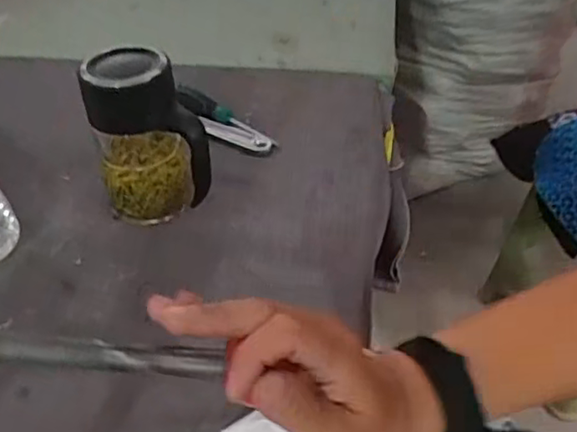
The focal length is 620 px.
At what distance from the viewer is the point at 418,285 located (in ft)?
5.17

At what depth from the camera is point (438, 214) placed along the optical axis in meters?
1.75

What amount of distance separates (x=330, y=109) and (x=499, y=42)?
1057mm

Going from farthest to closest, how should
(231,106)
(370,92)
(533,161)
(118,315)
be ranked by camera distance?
(533,161) > (370,92) > (231,106) > (118,315)

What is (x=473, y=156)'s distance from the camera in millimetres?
1785

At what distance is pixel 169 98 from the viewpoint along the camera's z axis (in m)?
0.52

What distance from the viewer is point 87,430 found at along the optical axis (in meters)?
0.41

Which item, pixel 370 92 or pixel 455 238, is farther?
pixel 455 238

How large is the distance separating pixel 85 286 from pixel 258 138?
0.27 m

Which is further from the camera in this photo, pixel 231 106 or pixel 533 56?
pixel 533 56

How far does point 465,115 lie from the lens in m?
1.71

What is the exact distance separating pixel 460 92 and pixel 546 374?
136.7cm

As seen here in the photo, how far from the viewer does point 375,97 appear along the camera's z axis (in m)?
0.82

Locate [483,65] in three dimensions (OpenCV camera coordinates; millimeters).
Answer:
(508, -394, 1667)

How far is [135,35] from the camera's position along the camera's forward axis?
115.7 cm

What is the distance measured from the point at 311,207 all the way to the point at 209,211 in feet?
0.35

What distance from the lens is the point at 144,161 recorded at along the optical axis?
59.6 centimetres

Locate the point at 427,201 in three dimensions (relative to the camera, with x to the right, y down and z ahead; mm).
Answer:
(384, -41, 1763)

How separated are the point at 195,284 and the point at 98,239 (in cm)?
10.5

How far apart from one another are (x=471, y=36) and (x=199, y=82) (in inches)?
43.30

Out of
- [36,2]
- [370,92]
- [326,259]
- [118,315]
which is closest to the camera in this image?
[118,315]

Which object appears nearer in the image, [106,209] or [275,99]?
[106,209]

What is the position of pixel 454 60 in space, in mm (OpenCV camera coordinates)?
(431, -405, 1654)
